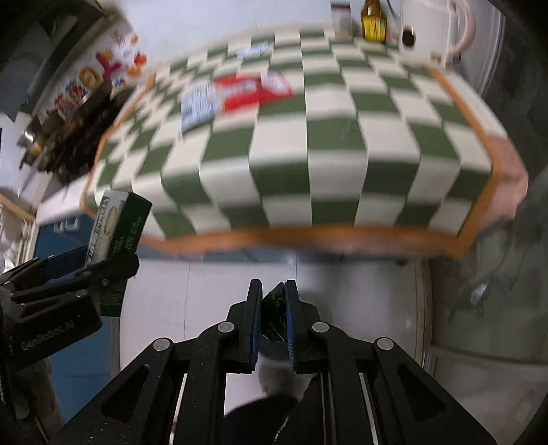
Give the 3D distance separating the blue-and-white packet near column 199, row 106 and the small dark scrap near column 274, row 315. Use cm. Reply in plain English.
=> My estimate is 35.0 cm.
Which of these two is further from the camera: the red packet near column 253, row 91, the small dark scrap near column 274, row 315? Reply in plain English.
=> The more distant is the red packet.
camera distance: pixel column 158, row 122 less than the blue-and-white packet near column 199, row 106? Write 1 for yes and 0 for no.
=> 0
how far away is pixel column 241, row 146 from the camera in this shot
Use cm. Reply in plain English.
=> Approximately 26.4 cm.
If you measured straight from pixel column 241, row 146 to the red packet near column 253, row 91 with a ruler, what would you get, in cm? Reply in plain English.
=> Roughly 13.6 cm.
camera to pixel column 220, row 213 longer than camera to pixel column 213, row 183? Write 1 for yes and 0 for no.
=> 1
